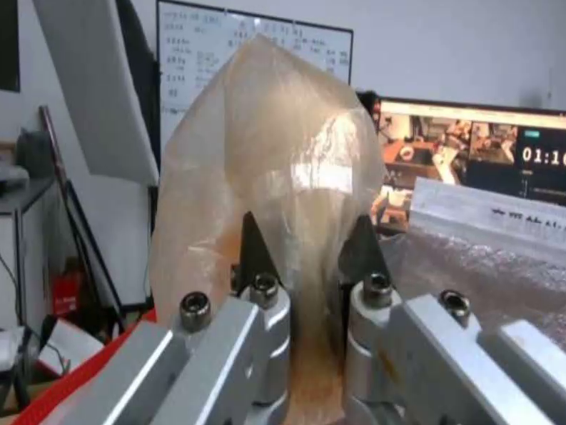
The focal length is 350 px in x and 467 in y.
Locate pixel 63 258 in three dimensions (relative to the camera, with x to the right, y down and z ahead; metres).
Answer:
(-1.675, 0.265, 2.574)

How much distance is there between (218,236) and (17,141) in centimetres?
263.5

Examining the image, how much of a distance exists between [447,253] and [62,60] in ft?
5.46

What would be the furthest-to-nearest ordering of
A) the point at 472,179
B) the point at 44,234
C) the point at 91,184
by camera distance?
1. the point at 91,184
2. the point at 44,234
3. the point at 472,179

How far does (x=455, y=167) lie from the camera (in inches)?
46.33

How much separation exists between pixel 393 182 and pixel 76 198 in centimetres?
219.3

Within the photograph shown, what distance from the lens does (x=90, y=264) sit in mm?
2478

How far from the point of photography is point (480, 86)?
11.752ft

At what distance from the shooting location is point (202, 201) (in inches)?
5.10

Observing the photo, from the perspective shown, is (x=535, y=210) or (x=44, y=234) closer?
(x=535, y=210)

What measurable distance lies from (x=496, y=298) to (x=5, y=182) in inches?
82.64

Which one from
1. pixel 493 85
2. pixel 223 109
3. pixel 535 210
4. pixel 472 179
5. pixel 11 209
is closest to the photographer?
pixel 223 109

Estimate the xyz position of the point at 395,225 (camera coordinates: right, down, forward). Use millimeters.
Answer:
(395, 33, 1246)

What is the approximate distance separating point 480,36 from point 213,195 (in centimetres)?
408.9

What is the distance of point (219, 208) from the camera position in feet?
0.41

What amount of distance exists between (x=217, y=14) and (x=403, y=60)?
1.76m

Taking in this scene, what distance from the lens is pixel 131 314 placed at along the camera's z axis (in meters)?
2.73

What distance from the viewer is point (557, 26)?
376.0 centimetres

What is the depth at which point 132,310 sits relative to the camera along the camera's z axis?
2775mm

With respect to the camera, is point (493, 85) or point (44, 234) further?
point (493, 85)

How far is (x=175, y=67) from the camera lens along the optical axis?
243.3cm

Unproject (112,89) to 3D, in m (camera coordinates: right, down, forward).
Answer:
(-0.696, -0.376, 1.379)

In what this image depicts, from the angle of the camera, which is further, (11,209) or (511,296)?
(11,209)
